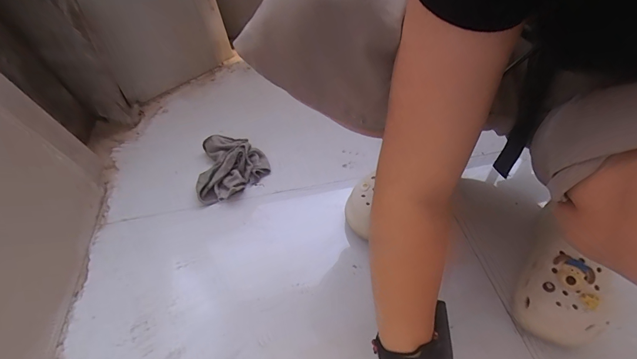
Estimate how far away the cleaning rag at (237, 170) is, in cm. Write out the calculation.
Edge pixels: (200, 174), (269, 174)
Actual span ≈ 14.3 cm
Span in pixels = 269 - 200 = 69 px
Focal length ≈ 340 px
Depth = focal length × actual span / span in pixels = 340 × 14.3 / 69 = 70.5 cm
